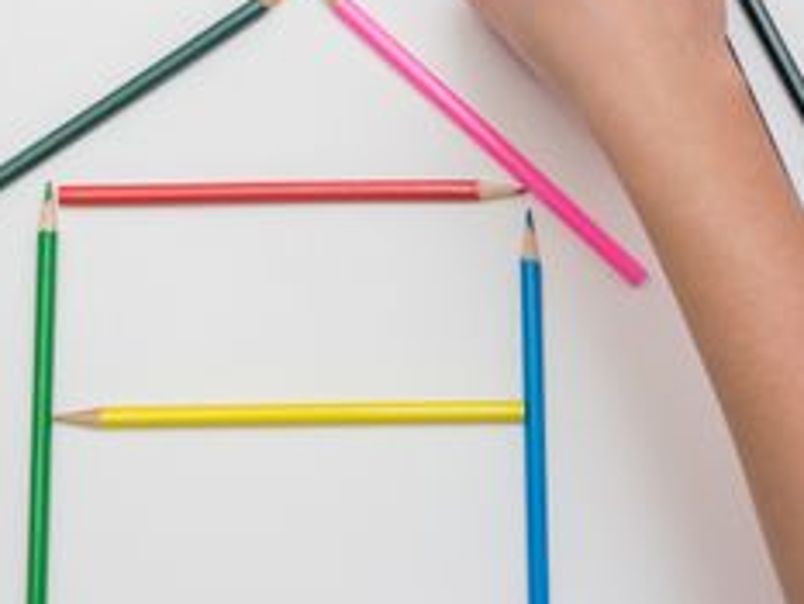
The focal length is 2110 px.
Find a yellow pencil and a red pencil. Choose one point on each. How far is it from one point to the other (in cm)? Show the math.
Yellow pencil: at (301, 412), depth: about 78.4 cm
Red pencil: at (281, 191), depth: about 80.0 cm
Gap across the image: about 8.3 cm
Depth gap = 80.0 - 78.4 = 1.6 cm
Distance = sqrt(gap across the image^2 + depth gap^2) = sqrt(8.3^2 + 1.6^2) = 8.5 cm
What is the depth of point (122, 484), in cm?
78.1
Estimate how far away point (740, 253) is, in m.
0.736
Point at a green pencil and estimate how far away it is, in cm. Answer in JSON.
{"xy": [43, 433], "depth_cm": 77.9}
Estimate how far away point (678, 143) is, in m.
0.758
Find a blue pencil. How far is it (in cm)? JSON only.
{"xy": [536, 436], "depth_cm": 78.2}
